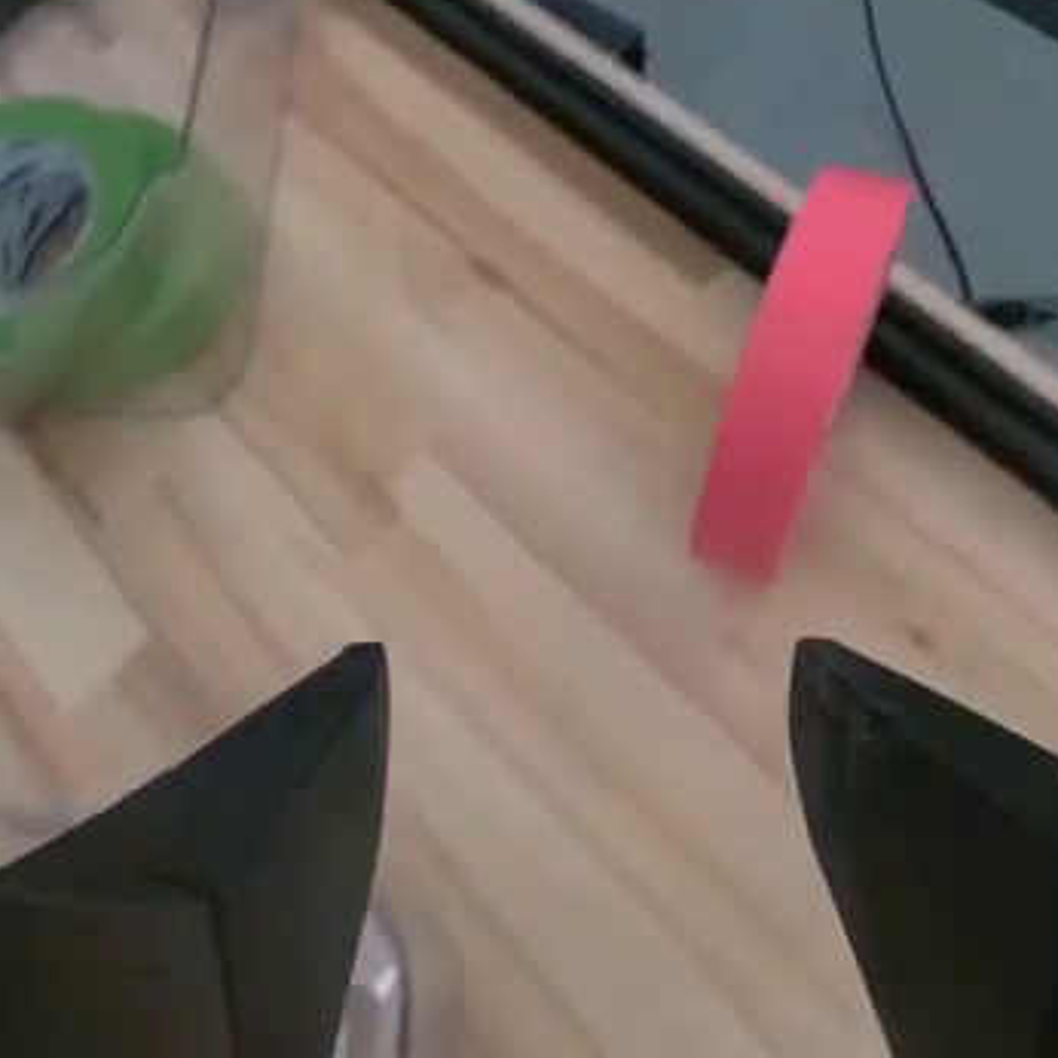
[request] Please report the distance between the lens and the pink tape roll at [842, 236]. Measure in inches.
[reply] about 9.5 inches
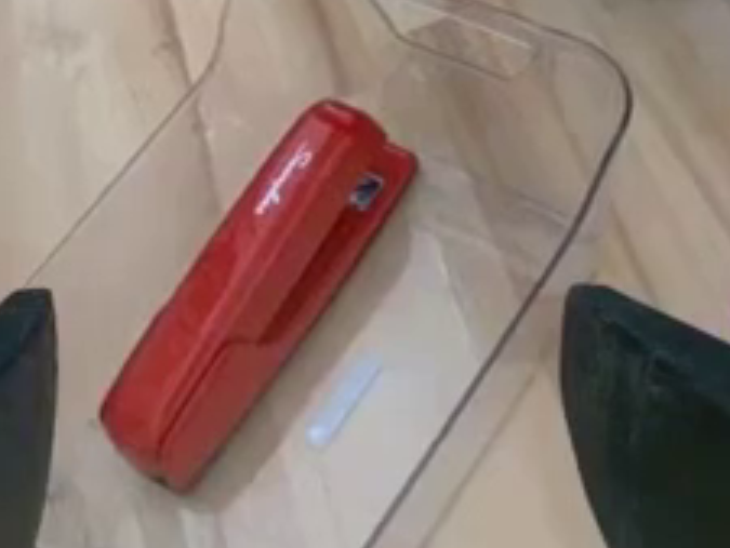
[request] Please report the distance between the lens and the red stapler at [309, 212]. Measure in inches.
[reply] about 16.6 inches
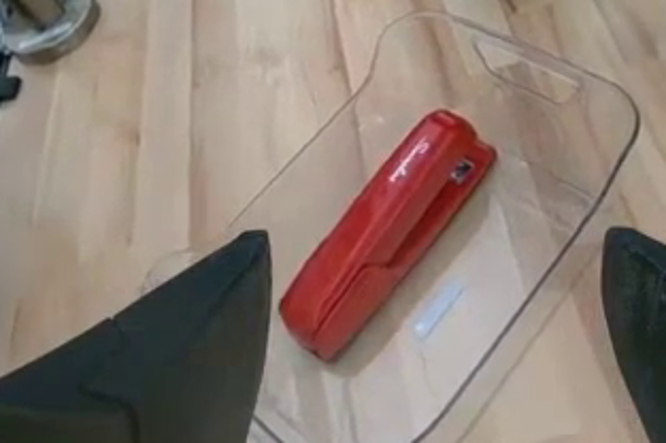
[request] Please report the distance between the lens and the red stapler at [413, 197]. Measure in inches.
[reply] about 16.6 inches
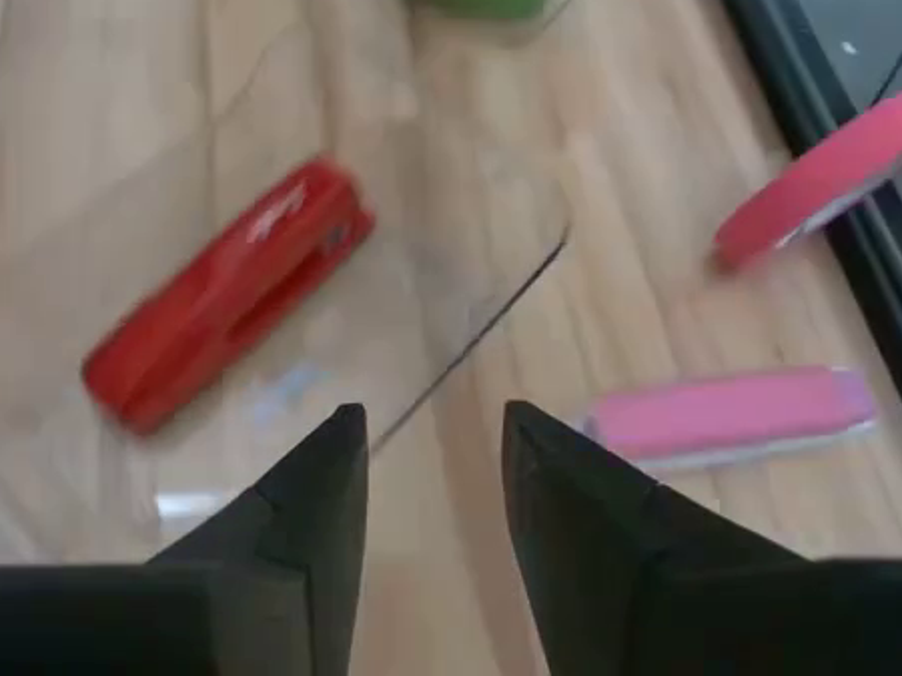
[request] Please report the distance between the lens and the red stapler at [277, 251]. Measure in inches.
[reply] about 12.5 inches
